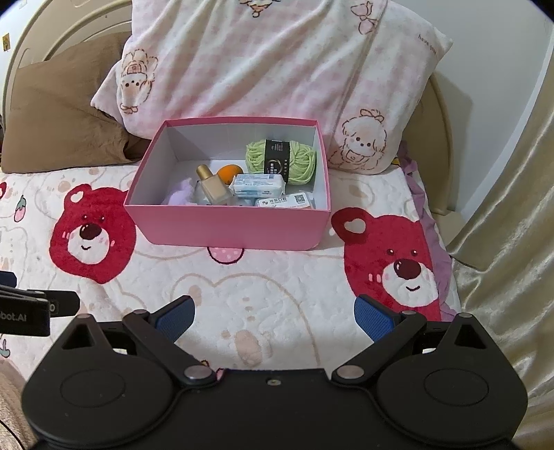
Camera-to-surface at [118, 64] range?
34.4 cm.
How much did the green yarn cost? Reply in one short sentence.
I can't tell its price from the photo.
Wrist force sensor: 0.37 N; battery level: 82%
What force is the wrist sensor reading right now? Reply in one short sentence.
The wrist force sensor reads 0.37 N.
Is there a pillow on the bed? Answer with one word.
Yes
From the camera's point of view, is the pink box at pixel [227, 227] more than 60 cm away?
No.
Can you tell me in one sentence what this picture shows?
A black gripper reaches over a bed with a bear-patterned cover, where an open pink box holding yarn and other small items sits in front of some pillows.
